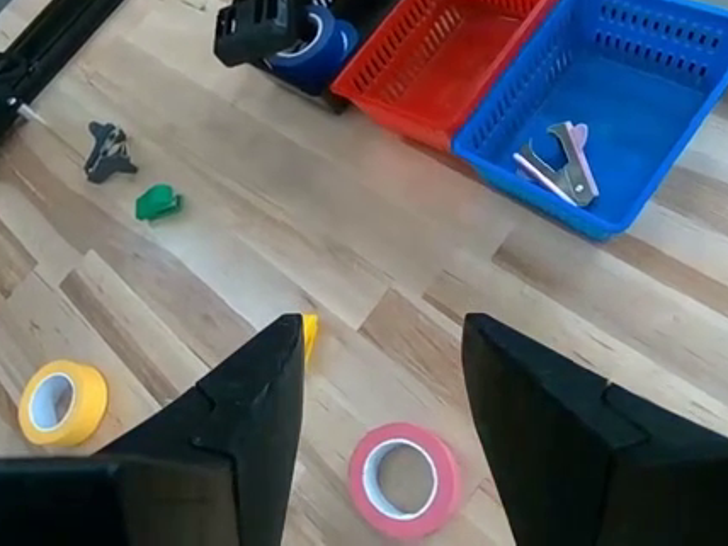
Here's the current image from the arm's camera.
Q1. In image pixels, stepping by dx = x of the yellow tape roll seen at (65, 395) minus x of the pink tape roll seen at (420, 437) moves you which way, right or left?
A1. left

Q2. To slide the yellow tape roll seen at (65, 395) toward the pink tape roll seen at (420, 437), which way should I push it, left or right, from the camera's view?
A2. right

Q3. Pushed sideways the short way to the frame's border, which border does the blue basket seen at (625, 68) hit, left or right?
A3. right

